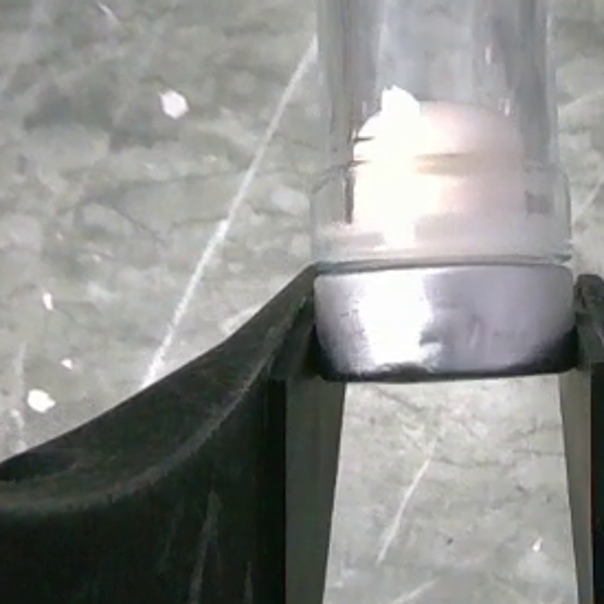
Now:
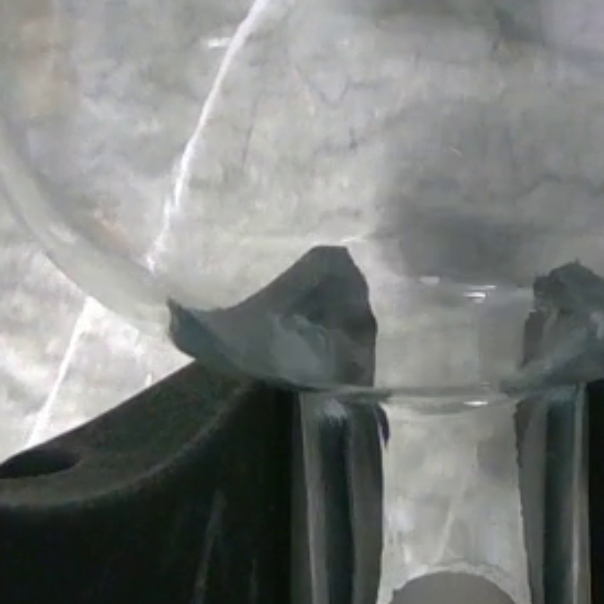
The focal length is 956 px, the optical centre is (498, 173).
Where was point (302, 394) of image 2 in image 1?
on the gripper
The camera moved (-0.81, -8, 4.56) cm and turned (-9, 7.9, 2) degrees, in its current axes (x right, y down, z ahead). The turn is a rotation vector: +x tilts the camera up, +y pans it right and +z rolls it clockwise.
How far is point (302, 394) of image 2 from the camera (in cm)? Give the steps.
Match in image 1: it moves with the camera, so can't triangulate
Depth ~ 10.4 cm
